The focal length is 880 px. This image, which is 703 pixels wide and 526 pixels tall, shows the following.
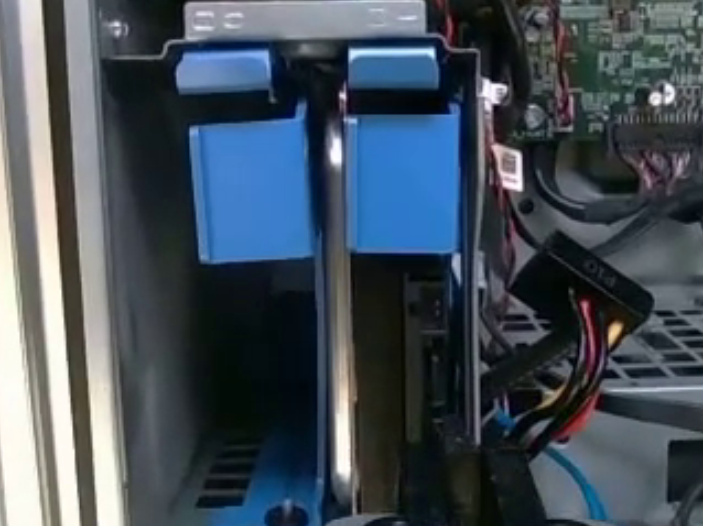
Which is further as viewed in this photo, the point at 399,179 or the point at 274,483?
the point at 274,483

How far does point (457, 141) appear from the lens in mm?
163

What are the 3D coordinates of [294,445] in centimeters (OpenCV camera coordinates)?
(-1.6, 5.1, 24.8)

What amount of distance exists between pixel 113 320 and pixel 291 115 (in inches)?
1.96

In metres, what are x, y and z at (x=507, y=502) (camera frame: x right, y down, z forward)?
(0.022, 0.033, 0.121)

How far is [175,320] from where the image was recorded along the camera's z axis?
0.213m

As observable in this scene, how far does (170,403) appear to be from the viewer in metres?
0.214

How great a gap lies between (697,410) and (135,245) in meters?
0.146

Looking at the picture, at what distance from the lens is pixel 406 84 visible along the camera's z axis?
0.157 m

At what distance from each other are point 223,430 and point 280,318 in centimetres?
5.4

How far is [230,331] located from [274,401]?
0.088 ft

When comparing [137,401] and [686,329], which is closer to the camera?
[137,401]

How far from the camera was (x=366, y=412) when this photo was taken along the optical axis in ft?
0.580

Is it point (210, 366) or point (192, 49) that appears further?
point (210, 366)

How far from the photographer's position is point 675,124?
294mm

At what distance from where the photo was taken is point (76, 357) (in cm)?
15.8

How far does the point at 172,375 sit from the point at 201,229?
0.063 metres

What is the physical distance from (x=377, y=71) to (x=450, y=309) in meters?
0.049

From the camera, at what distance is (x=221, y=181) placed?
163 millimetres

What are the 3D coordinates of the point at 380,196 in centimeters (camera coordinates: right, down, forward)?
(0.5, -1.3, 16.4)

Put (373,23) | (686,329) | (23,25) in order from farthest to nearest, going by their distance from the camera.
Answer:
(23,25)
(686,329)
(373,23)

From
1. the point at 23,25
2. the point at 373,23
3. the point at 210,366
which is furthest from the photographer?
the point at 23,25

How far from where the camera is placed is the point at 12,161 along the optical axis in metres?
0.317
